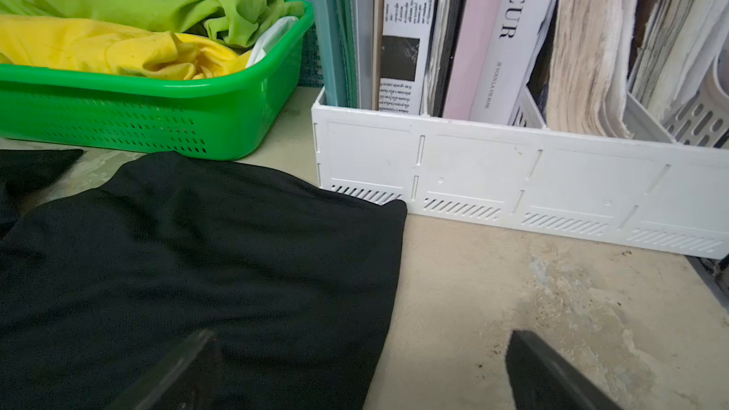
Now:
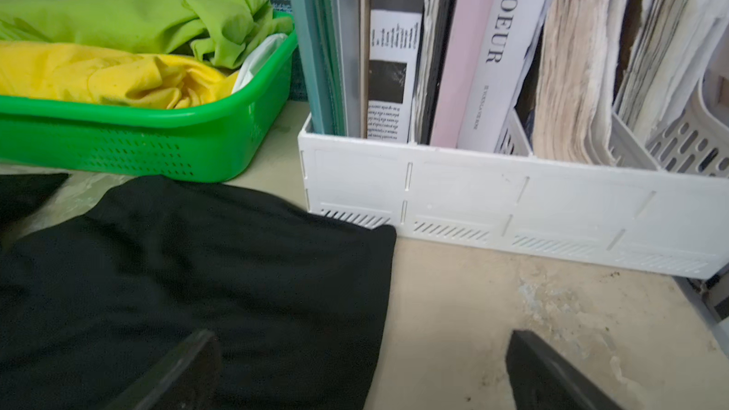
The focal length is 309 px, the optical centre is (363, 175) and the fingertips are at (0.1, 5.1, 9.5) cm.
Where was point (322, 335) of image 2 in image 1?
[333, 302]
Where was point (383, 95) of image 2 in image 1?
[395, 71]
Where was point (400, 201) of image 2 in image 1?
[411, 176]
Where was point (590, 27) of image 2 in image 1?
[605, 0]
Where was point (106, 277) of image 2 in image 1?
[120, 244]
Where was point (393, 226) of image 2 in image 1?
[404, 202]
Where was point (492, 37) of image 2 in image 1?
[505, 11]
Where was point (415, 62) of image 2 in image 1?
[428, 37]
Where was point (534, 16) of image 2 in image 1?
out of view
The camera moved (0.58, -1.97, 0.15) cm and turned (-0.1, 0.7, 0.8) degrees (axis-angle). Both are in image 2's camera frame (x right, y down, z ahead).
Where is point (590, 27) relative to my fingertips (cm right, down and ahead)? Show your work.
Same point in image 1: (605, 0)
Lens distortion: small
With the camera's turn undone = (605, 0) rotated by (0.1, -0.7, -0.8) degrees = (597, -2)
Parallax in y = -2 - 27 = -29 px
Pixels from centre = -2 - 175 = -177 px
Depth = (focal length · move down - pixels from centre · move ahead) / parallax = (309 · (-1.97) - (-177) · 0.15) / (-29) = (-608.73 - (-26.55)) / (-29) = -582.18 / (-29) = 20.1 cm
Right of the camera ≈ 14.8 cm
Down from the camera ≈ -9.0 cm
From the fingertips = (right, down, depth) - fingertips = (14.8, -9.0, 20.1) - (0.1, 5.1, 9.5) = (14.7, -14.1, 10.6) cm
Would closing now pinch that exact spot? no
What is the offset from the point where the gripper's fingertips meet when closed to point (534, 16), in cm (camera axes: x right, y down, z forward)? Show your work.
Same point in image 1: out of view, so can't triangulate
Depth ≈ 21.5 cm
Right of the camera ≈ 11.9 cm
Down from the camera ≈ -10.3 cm
From the fingertips = (right, down, depth) - fingertips = (11.9, -10.3, 21.5) - (0.1, 5.1, 9.5) = (11.8, -15.4, 12.0) cm
Would closing now pinch that exact spot? no
